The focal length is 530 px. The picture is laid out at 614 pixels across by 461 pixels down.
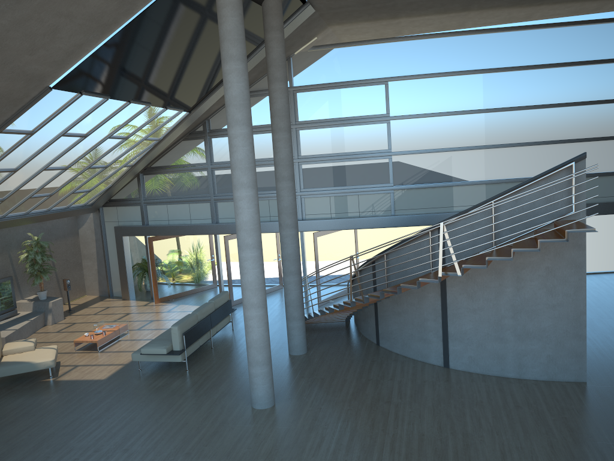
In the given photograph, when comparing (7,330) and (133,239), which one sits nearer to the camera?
(7,330)

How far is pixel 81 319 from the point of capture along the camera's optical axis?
14.4 metres

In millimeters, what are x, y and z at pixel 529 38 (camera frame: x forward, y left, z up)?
(13076, -5463, 4726)

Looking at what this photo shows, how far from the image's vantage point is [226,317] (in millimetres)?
12377

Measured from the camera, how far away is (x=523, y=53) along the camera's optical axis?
13129 mm

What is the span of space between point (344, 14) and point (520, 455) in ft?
32.2

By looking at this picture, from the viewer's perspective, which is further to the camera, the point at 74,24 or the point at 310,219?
the point at 310,219

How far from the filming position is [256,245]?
26.5 ft

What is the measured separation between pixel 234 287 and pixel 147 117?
5.27 m

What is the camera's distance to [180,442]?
7.52 m

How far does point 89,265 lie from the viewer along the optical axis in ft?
56.2

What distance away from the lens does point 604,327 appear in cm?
1095

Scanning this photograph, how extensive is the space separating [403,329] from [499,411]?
263 centimetres

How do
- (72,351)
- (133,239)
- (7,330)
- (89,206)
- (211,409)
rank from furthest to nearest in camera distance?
(133,239) → (89,206) → (7,330) → (72,351) → (211,409)

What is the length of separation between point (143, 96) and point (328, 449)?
7.59 m

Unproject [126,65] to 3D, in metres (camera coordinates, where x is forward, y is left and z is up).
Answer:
(9.11, 3.10, 2.82)

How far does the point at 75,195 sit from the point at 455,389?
10.9 meters

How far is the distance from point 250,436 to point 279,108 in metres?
5.76

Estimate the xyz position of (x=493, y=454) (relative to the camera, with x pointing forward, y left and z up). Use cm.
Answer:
(666, -234, -281)

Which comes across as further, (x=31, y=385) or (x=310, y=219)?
(x=310, y=219)

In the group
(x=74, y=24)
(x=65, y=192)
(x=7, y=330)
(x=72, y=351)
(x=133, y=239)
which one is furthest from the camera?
(x=133, y=239)

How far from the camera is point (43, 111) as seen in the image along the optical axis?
894cm

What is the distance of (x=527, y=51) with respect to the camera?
43.1 feet
